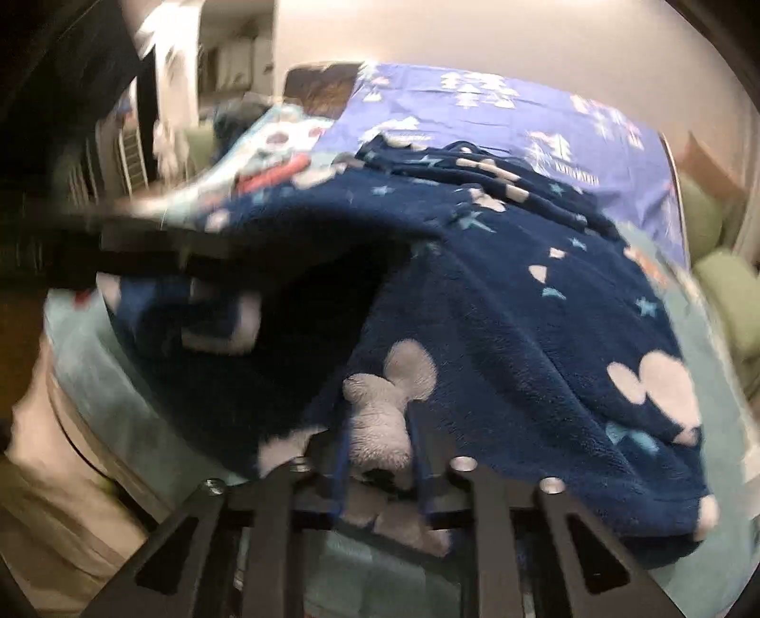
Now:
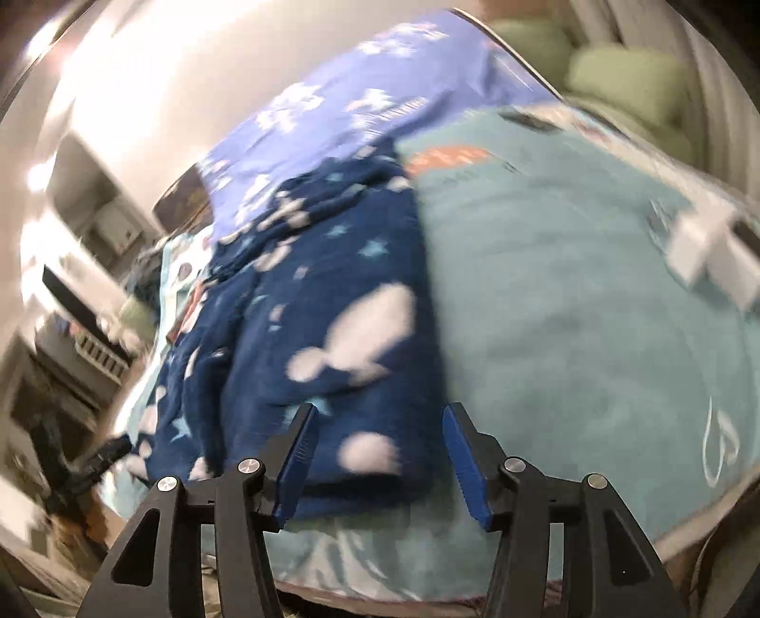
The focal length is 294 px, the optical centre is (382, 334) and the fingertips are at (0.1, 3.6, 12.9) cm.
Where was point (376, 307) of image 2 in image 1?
[683, 377]
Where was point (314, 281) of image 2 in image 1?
[583, 279]
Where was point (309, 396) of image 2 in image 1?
[639, 426]
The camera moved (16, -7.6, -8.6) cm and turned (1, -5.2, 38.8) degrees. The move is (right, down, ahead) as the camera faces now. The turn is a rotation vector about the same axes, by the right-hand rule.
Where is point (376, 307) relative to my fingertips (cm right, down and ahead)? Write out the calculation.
In image 1: (683, 377)
Lens distortion: too large to triangulate
Depth by eye ≈ 18.0 cm
Right of the camera = (x − centre x) × depth / focal length = (376 − 382) × 18.0 / 294 = -0.4 cm
Down from the camera = (y − centre y) × depth / focal length = (307 − 334) × 18.0 / 294 = -1.7 cm
Offset = (right, down, depth) − fingertips = (-0.4, -1.7, 18.0) − (0.1, 3.6, 12.9) = (-0.5, -5.3, 5.1) cm
Between the fingers? no
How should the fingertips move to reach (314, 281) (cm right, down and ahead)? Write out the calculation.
In image 1: (583, 279)
Lens distortion: too large to triangulate
Depth by eye ≈ 24.6 cm
Right of the camera ≈ -5.9 cm
Down from the camera ≈ -4.6 cm
Offset = (right, down, depth) − fingertips = (-5.9, -4.6, 24.6) − (0.1, 3.6, 12.9) = (-6.0, -8.2, 11.7) cm
Between the fingers? no
